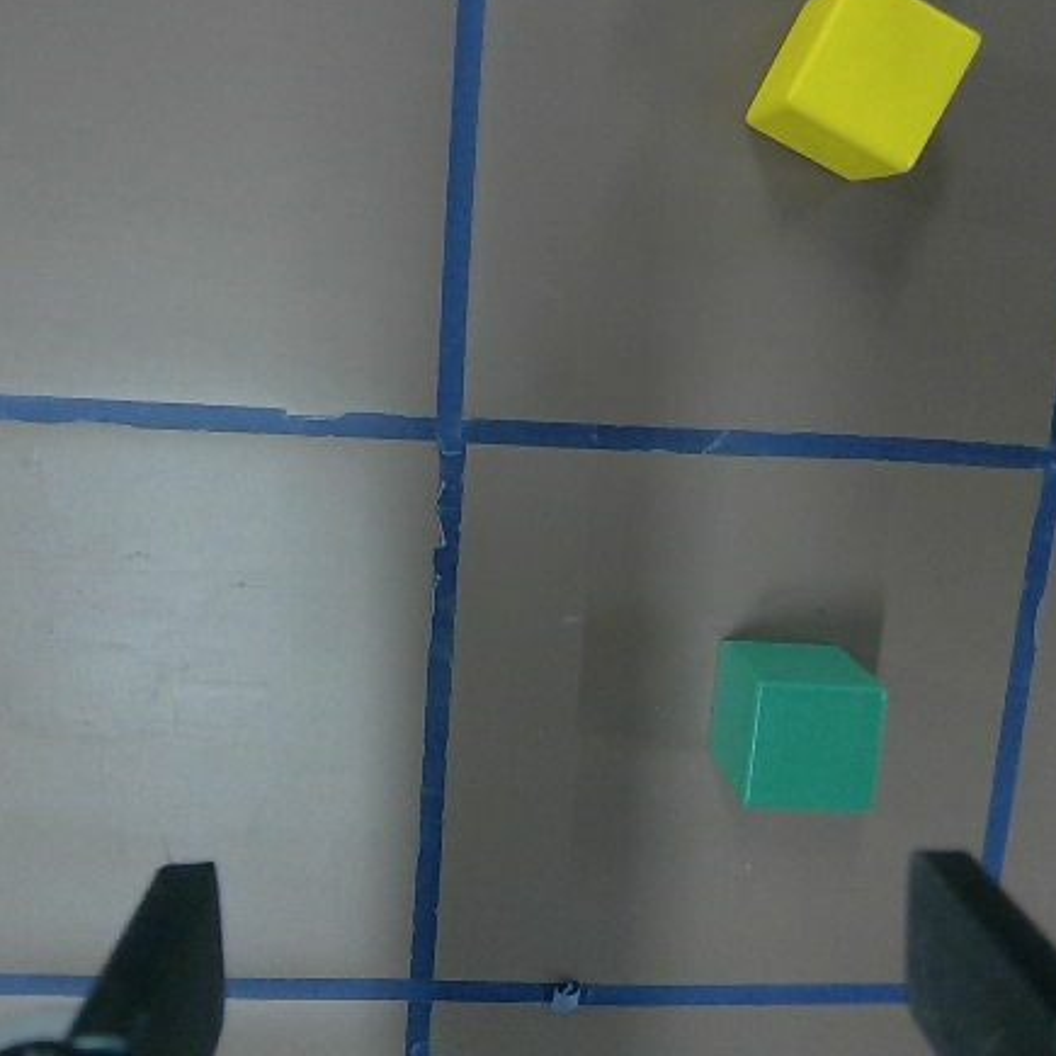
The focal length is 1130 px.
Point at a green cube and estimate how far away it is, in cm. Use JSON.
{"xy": [797, 710], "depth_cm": 40.8}
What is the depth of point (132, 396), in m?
0.423
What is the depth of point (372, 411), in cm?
42.9
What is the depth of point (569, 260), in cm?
42.3
